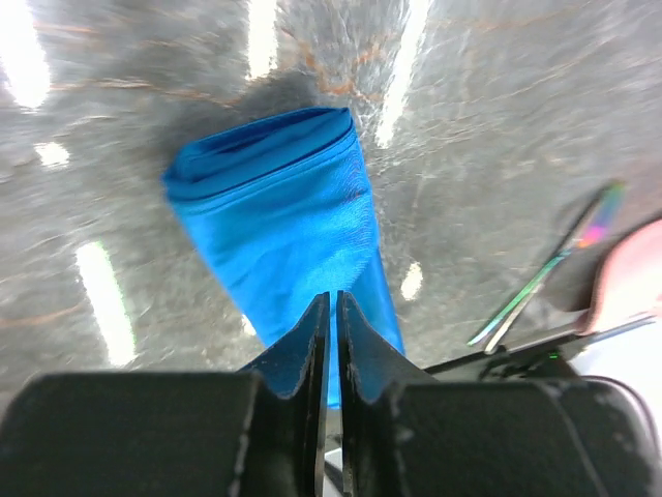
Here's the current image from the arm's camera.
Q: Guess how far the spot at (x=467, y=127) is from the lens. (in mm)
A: 220 mm
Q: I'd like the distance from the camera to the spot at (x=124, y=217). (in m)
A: 0.178 m
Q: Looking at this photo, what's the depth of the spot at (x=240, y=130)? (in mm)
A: 166 mm
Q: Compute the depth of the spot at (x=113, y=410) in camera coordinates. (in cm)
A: 3.2 cm
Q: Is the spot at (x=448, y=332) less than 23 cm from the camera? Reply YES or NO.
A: NO
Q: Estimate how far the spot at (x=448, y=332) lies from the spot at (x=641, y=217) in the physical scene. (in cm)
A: 21.7 cm
